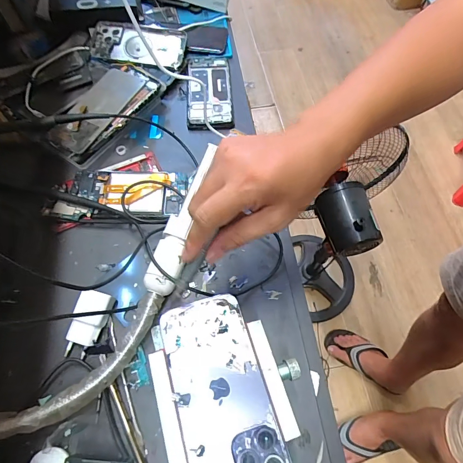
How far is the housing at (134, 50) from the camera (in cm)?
58.8
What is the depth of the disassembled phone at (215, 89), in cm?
55.4
